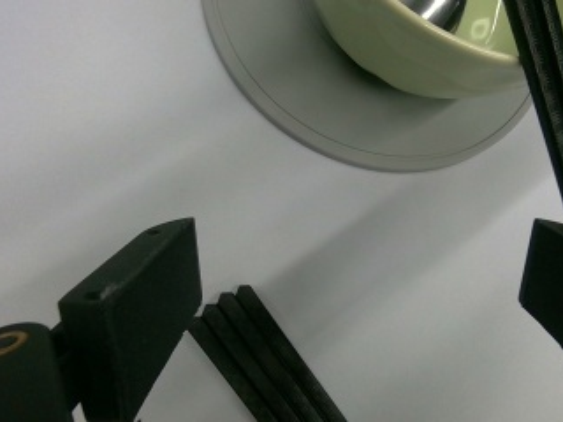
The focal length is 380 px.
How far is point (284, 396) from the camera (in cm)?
13.5
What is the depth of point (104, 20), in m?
0.144
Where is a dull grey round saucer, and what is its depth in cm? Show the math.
Position in the image: (386, 129)
Edge pixels: (210, 32), (484, 147)
Size in the image = sqrt((484 - 210)**2 + (147 - 32)**2) = 297 px
Actual size ~ 12.2 cm
Distance from the camera = focal length * actual size / size in the image = 380 * 12.2 / 297 = 15.6 cm
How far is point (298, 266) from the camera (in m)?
0.145
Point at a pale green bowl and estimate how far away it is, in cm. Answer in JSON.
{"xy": [440, 65], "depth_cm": 10.5}
